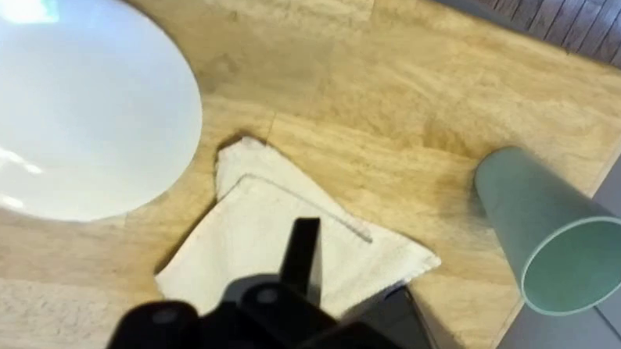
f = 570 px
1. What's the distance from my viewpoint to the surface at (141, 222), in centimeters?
The depth is 46.3 cm.
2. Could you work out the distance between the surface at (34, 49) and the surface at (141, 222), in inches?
5.9 in or so.
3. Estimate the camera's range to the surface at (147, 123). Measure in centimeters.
That's 41.0 cm.
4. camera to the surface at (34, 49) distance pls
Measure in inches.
It's roughly 14.7 in from the lens.
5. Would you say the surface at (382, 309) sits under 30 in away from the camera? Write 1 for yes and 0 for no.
1
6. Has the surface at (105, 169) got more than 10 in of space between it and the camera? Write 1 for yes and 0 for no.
1
